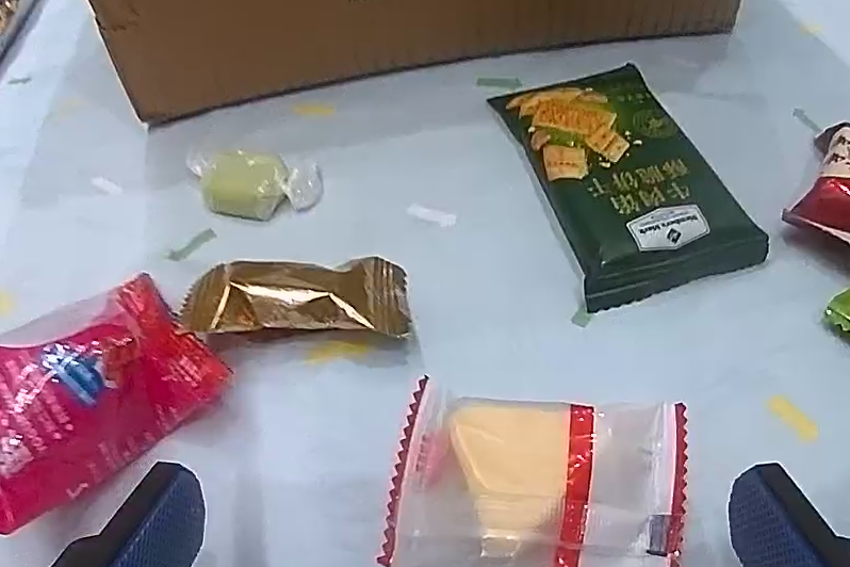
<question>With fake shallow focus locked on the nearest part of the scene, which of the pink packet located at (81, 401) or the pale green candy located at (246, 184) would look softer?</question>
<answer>the pale green candy</answer>
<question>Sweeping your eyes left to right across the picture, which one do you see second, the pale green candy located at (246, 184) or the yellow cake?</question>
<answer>the yellow cake</answer>
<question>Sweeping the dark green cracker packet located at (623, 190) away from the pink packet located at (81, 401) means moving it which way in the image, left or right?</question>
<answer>right</answer>
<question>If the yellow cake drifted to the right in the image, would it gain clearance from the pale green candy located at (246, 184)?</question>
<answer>yes</answer>
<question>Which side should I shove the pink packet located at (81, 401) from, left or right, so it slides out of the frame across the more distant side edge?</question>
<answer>left</answer>
